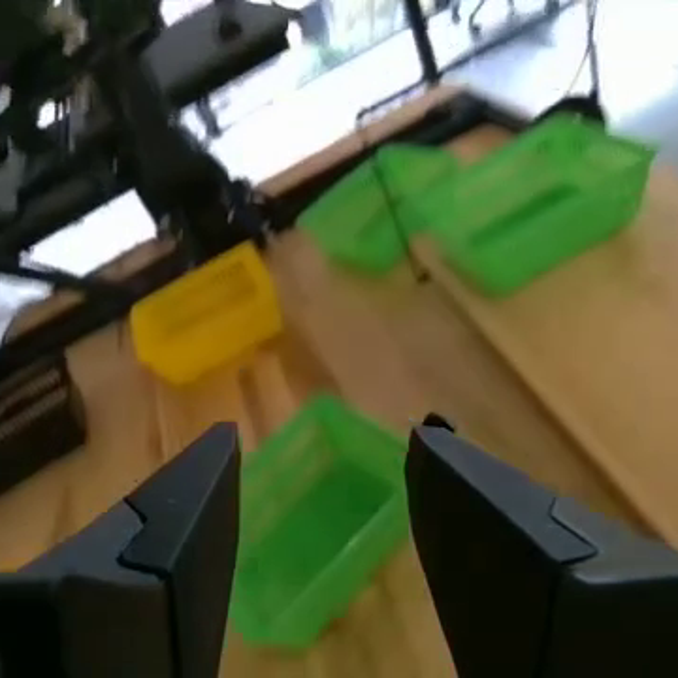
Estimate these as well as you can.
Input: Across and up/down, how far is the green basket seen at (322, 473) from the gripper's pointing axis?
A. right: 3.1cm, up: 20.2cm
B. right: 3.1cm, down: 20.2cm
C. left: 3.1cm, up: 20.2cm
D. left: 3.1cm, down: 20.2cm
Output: B
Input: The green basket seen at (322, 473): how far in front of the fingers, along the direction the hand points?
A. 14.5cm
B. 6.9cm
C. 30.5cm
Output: C
